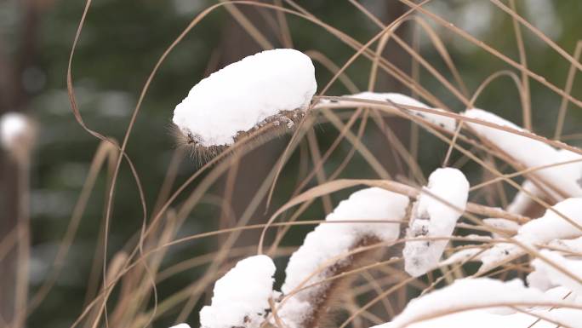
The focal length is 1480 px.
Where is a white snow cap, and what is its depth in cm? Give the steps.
Pixel: (246, 94)
Edges: (178, 125), (312, 64)
Apparent span = sqrt((312 - 178)^2 + (125 - 64)^2) = 147 px
Actual span ≈ 8.0 cm
Depth = focal length * actual span / apparent span = 1480 * 8.0 / 147 = 80.5 cm
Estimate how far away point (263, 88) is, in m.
0.809
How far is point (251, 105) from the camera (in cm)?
79.8
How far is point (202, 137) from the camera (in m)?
0.771
